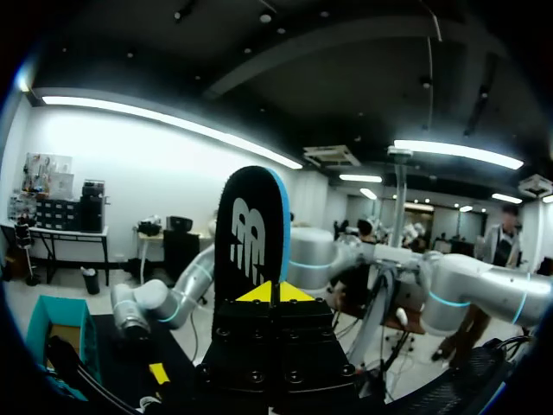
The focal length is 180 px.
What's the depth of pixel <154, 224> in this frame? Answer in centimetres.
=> 215.4 cm.
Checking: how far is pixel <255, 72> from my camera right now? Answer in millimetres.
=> 1742 mm.
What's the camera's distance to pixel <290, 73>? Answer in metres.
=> 2.154 m.
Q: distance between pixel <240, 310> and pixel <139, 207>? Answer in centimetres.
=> 310.8 cm.
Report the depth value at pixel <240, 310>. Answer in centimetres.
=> 8.3 cm.
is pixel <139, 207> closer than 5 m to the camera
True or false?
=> True.
